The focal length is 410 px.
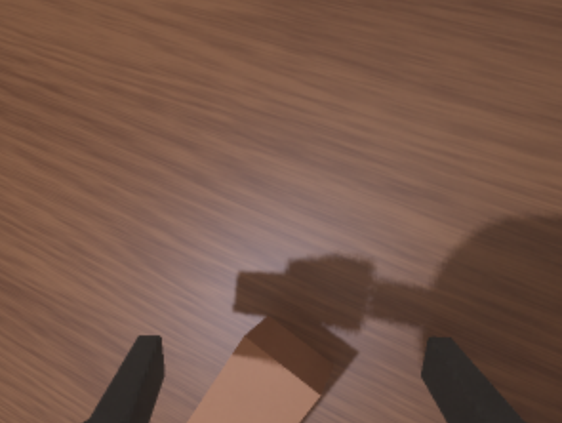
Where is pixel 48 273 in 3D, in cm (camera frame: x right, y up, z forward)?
(-9.8, -2.7, 16.5)

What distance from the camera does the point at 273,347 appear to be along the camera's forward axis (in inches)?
4.68

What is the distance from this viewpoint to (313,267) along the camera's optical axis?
132mm

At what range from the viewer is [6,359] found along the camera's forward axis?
0.574ft

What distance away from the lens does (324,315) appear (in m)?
0.13

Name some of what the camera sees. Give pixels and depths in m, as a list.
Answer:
- block [254, 404]: 0.115 m

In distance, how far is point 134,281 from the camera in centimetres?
15.2

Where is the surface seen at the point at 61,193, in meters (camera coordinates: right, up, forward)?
(-0.088, 0.007, 0.161)

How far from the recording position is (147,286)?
151mm

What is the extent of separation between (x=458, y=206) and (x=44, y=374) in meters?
0.18

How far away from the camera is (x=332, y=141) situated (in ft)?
0.42

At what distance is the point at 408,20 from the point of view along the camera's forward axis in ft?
0.40
